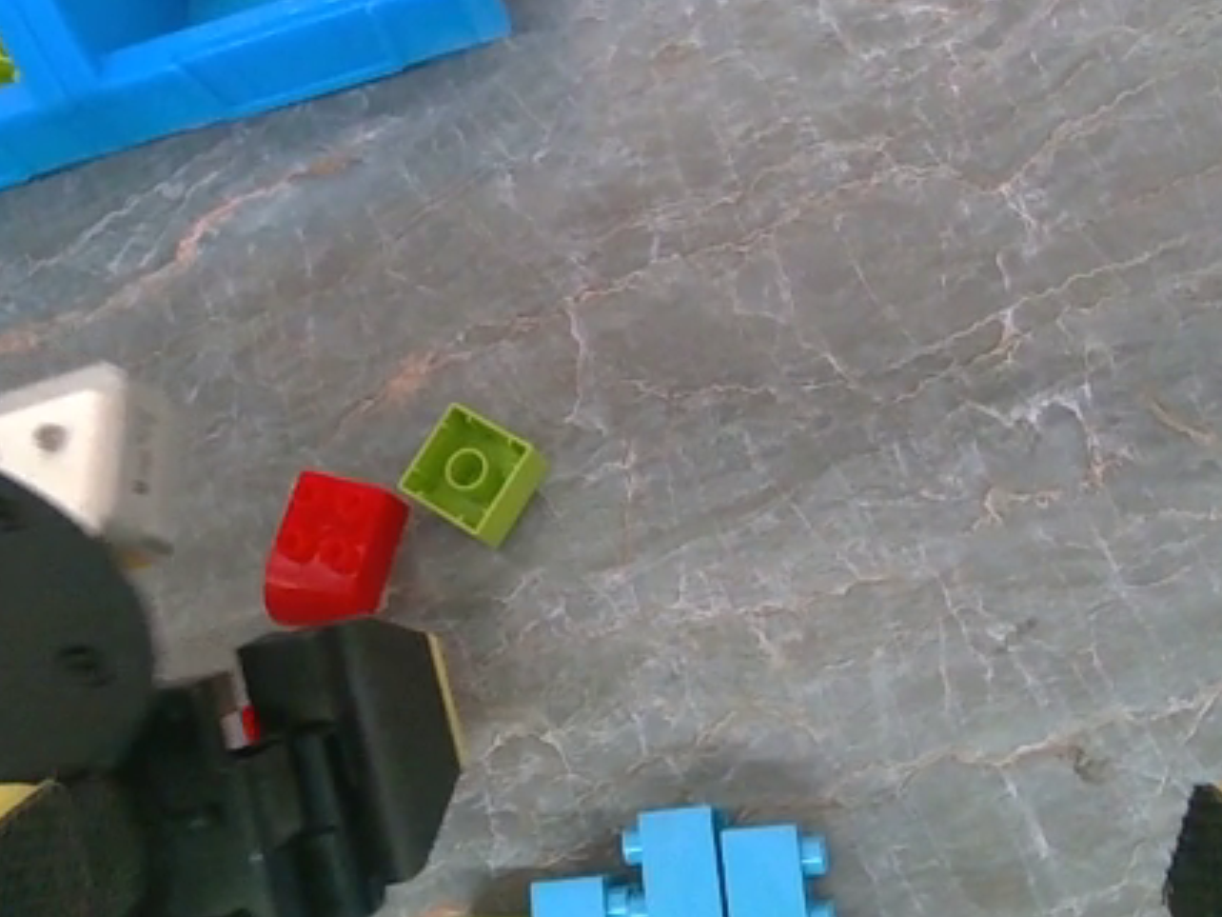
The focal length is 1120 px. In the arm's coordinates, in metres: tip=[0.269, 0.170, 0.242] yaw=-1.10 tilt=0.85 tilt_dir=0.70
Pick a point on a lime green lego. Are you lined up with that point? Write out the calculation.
Lime green lego: at (478, 475)
Spot straight below the gripper: (829, 844)
Gap right in the picture: about -0.103 m
Gap up in the picture: about 0.109 m
Picture right, in the arm's axes = (cos(yaw), sin(yaw)) = (cos(-1.10), sin(-1.10)) = (0.454, -0.891)
Picture up, in the arm's axes = (-sin(yaw), cos(yaw)) = (0.891, 0.454)
Move = gap right * picture right + gap up * picture up = -0.103 * (0.454, -0.891) + 0.109 * (0.891, 0.454) = (0.050, 0.141) m
New position = tip + move = (0.269, 0.170) + (0.050, 0.141) = (0.319, 0.311) m
Length of the move = sqrt(0.050^2 + 0.141^2) = 0.150 m
Lined up (within 0.02 m)? 0.150 >= 0.02, so no
